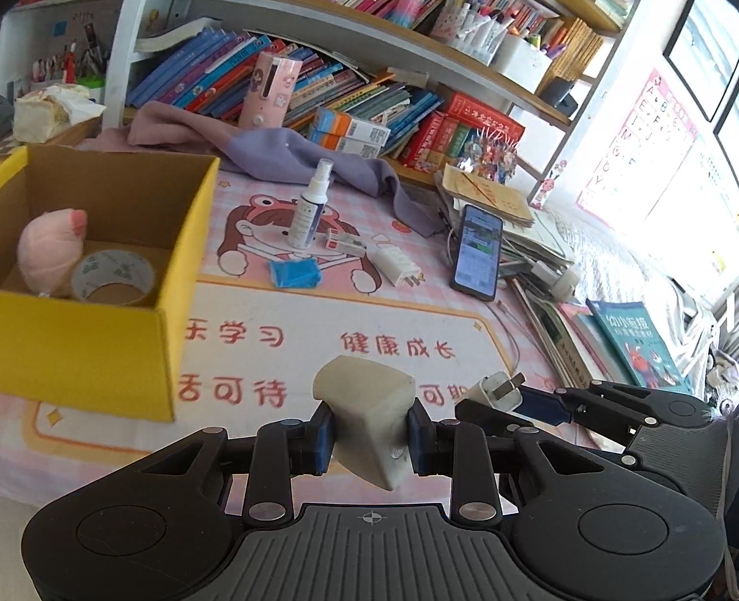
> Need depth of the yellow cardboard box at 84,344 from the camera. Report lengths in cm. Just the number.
15.4
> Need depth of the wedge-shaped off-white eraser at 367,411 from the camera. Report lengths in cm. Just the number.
11.5
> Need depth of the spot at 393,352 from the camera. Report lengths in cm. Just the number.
37.3
